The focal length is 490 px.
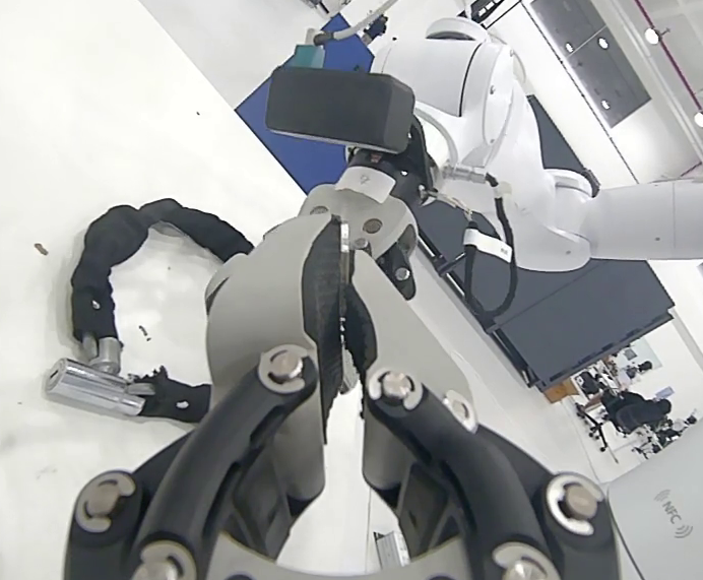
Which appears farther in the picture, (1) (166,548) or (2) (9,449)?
(2) (9,449)

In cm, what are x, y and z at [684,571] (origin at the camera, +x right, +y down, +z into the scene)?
(21.3, 18.1, 31.1)

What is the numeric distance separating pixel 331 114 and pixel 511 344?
3.948 m

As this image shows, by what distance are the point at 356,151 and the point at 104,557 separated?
293 mm

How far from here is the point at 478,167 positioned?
36.8 centimetres

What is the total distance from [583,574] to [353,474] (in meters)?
0.377

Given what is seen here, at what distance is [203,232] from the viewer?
424mm

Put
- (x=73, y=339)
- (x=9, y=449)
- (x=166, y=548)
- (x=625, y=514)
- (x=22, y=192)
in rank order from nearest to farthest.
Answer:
1. (x=166, y=548)
2. (x=9, y=449)
3. (x=73, y=339)
4. (x=22, y=192)
5. (x=625, y=514)

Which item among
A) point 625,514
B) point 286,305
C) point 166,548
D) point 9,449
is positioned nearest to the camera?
point 166,548

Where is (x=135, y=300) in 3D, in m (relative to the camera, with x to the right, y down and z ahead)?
(-0.148, 0.007, 0.331)

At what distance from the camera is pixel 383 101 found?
0.203 metres

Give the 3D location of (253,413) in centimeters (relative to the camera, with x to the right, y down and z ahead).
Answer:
(-1.6, 2.1, 8.2)

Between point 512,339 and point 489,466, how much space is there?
13.263 feet

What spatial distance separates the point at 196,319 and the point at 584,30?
6.799 metres

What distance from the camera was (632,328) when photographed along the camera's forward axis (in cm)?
370.9

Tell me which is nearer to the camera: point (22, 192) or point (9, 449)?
point (9, 449)

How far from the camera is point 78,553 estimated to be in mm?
67

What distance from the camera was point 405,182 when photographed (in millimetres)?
305

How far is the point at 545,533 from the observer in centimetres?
7.1

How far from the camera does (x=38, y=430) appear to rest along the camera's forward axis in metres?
0.225

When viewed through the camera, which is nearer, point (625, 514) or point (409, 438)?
point (409, 438)

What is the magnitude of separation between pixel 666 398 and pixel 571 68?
3916 millimetres

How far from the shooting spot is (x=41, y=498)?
0.209 meters
